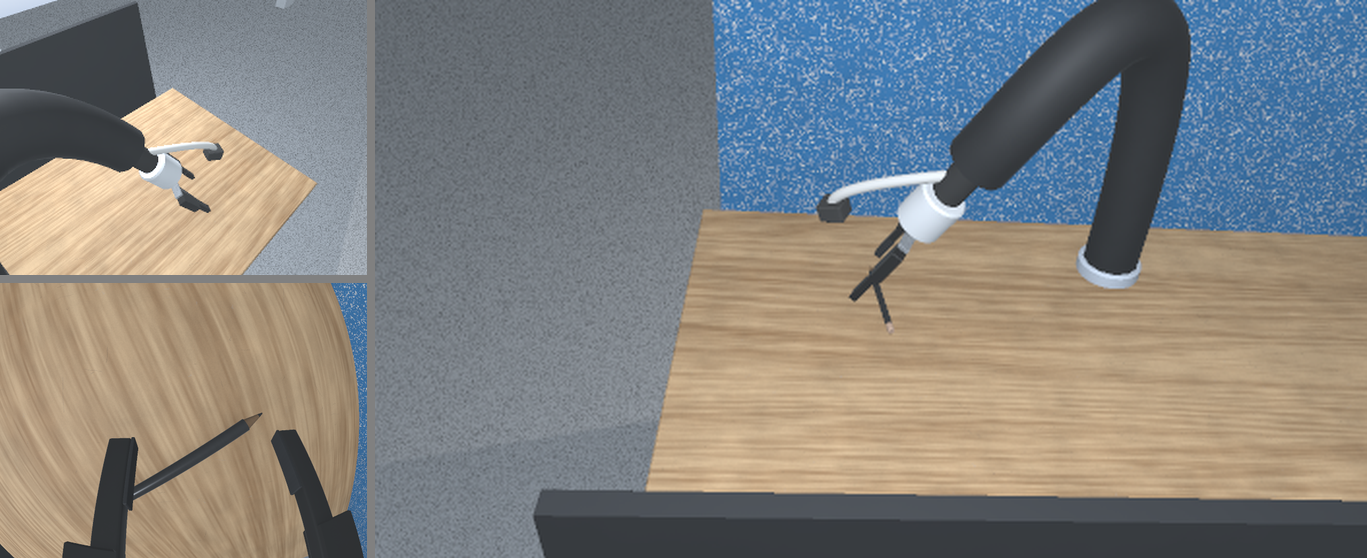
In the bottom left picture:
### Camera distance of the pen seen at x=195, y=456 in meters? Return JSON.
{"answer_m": 0.12}

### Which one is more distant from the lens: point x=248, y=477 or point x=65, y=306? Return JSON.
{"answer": "point x=248, y=477"}

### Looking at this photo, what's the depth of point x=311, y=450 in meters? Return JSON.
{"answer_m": 0.14}

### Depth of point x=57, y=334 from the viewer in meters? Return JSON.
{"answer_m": 0.10}

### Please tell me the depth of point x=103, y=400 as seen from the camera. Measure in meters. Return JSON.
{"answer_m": 0.11}

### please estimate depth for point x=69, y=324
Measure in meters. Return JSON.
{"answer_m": 0.10}

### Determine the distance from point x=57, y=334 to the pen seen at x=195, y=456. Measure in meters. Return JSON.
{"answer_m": 0.13}

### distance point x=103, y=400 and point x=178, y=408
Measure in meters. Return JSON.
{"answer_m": 0.05}

